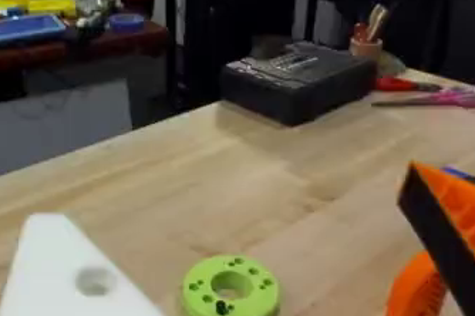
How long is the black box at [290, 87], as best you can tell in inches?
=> 10.4 inches
